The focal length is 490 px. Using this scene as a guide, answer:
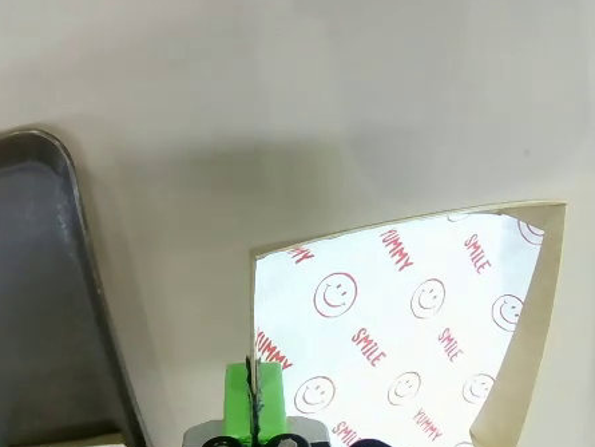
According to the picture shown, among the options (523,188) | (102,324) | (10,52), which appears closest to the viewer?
(10,52)

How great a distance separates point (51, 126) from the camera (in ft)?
0.93

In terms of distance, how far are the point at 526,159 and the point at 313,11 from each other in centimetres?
20.0

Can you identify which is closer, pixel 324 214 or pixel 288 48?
pixel 288 48

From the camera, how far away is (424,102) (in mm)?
330

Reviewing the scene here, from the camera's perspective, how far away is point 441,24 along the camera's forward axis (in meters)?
0.32

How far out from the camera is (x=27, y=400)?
313 millimetres

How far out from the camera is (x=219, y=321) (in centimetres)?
33.4

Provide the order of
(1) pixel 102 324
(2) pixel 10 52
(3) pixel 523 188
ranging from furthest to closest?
1. (3) pixel 523 188
2. (1) pixel 102 324
3. (2) pixel 10 52

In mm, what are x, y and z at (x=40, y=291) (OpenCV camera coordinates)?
(-177, 46, 300)

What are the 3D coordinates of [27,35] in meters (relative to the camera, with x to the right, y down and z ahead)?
(-0.177, -0.126, 0.269)

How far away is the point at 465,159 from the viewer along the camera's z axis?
1.133 feet

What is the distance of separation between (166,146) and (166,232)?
0.06m

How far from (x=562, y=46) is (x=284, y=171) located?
0.846 feet

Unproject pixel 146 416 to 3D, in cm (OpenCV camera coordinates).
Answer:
(-11.5, 14.8, 33.8)

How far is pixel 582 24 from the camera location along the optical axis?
1.129 feet

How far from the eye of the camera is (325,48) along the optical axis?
310mm

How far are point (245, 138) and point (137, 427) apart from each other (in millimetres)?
228

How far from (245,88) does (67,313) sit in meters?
0.20

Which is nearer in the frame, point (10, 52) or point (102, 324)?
point (10, 52)

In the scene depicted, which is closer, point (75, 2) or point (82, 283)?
point (75, 2)

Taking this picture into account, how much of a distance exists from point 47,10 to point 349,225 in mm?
255

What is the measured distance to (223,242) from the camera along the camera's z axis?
1.059ft
